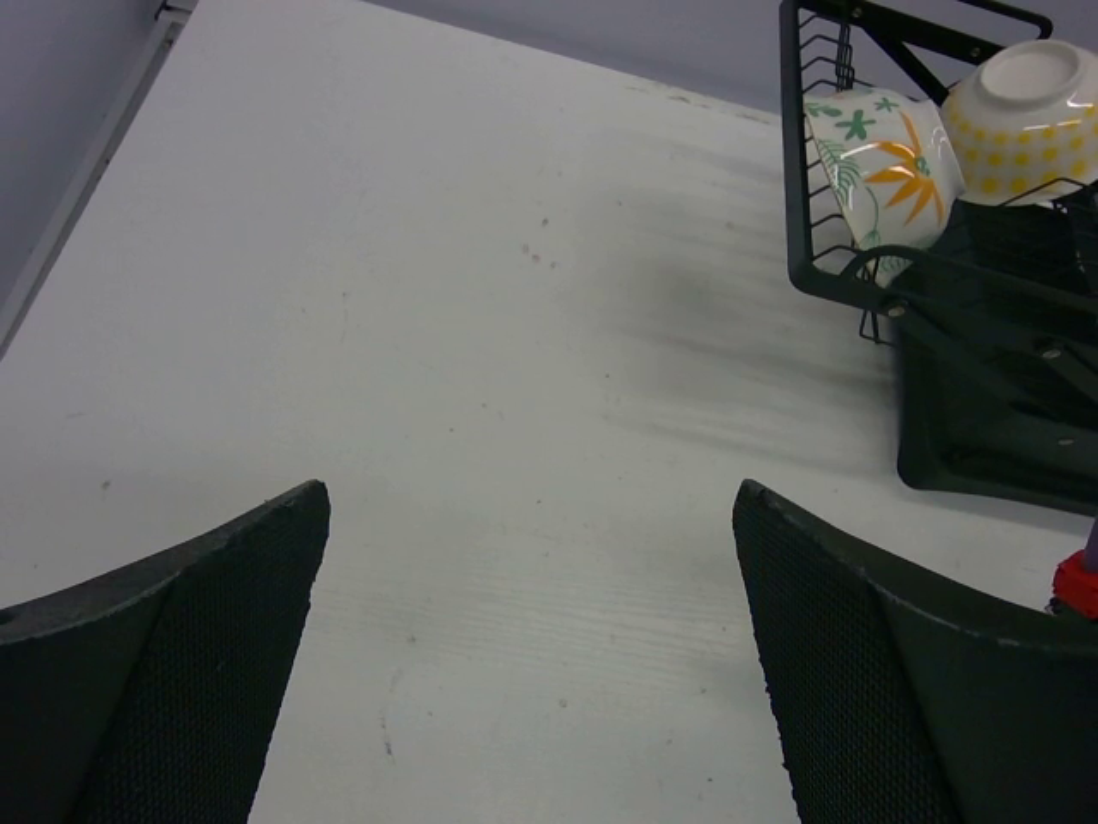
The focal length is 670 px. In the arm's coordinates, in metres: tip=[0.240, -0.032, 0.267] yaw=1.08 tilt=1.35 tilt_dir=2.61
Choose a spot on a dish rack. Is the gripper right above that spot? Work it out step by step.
Dish rack: at (989, 318)
Spot straight below the gripper: (442, 678)
Gap right in the picture ≈ 0.249 m
Gap up in the picture ≈ 0.157 m
Picture right, in the arm's axes = (cos(yaw), sin(yaw)) = (cos(1.08), sin(1.08)) = (0.471, 0.882)
Picture up, in the arm's axes = (-sin(yaw), cos(yaw)) = (-0.882, 0.471)
Move = gap right × picture right + gap up × picture up = 0.249 × (0.471, 0.882) + 0.157 × (-0.882, 0.471) = (-0.021, 0.294) m
Goal = tip + move = (0.240, -0.032) + (-0.021, 0.294) = (0.219, 0.262) m
Length of the move = √((-0.021)² + 0.294²) = 0.295 m
Lined up (within 0.02 m)? 0.295 ≥ 0.02, so no
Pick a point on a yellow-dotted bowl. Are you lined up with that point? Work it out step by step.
Yellow-dotted bowl: at (1019, 121)
Spot straight below the gripper: (442, 678)
Gap right in the picture ≈ 0.314 m
Gap up in the picture ≈ 0.308 m
Picture right, in the arm's axes = (cos(yaw), sin(yaw)) = (cos(1.08), sin(1.08)) = (0.471, 0.882)
Picture up, in the arm's axes = (-sin(yaw), cos(yaw)) = (-0.882, 0.471)
Move = gap right × picture right + gap up × picture up = 0.314 × (0.471, 0.882) + 0.308 × (-0.882, 0.471) = (-0.124, 0.422) m
Goal = tip + move = (0.240, -0.032) + (-0.124, 0.422) = (0.116, 0.390) m
Length of the move = √((-0.124)² + 0.422²) = 0.440 m
Lined up (within 0.02 m)? 0.440 ≥ 0.02, so no
